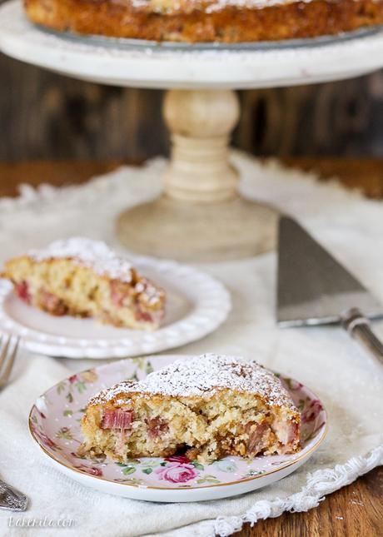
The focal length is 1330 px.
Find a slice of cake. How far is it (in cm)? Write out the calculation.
Location: (193, 414)
Endpoints: (82, 422), (293, 405)
Size in pixels = √((293 - 82)² + (422 - 405)²) = 212 px
Actual size ≈ 11.4 cm
Distance from the camera = focal length × actual size / size in pixels = 1330 × 11.4 / 212 = 71.5 cm
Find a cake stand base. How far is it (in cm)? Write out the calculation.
Location: (200, 190)
Endpoints: (196, 260), (203, 90)
Size in pixels = √((203 - 196)² + (260 - 90)²) = 170 px
Actual size ≈ 13.9 cm
Distance from the camera = focal length × actual size / size in pixels = 1330 × 13.9 / 170 = 108.7 cm
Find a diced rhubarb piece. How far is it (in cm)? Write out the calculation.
Location: (116, 419)
Endpoints: (101, 420), (132, 417)
Size in pixels = √((132 - 101)² + (420 - 417)²) = 31 px
Actual size ≈ 1.7 cm
Distance from the camera = focal length × actual size / size in pixels = 1330 × 1.7 / 31 = 72.9 cm
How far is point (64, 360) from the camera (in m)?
0.86
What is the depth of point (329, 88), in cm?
143.8
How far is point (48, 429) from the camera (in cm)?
73.2
